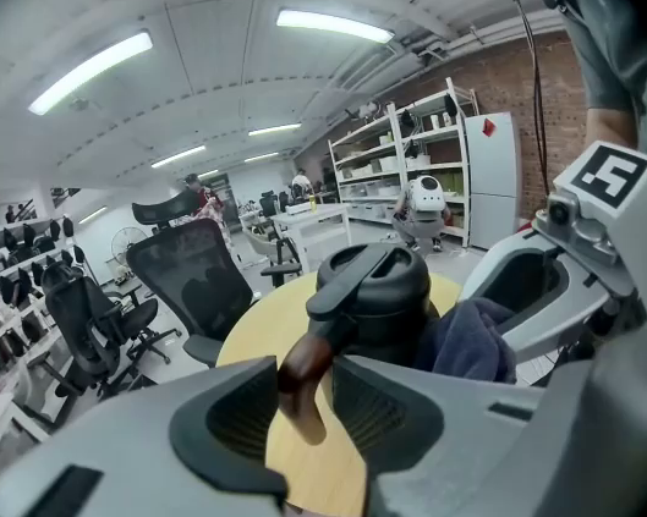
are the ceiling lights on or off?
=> switched on
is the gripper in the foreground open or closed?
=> it's partly closed, with its jaws around a brown handle.
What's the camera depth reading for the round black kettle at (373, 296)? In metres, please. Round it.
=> 0.1
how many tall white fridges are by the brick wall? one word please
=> one
